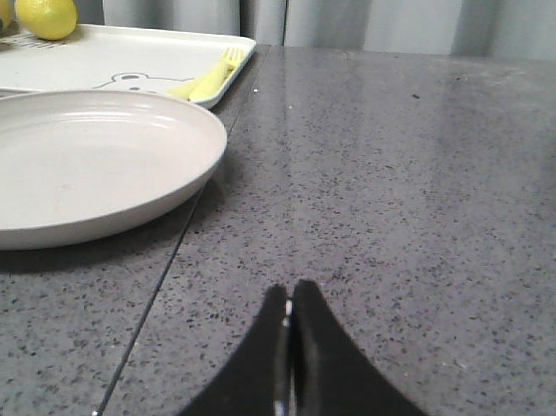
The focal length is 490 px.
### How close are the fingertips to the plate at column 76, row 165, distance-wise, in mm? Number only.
258

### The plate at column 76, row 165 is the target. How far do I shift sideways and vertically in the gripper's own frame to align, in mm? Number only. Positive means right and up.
[-145, -31]

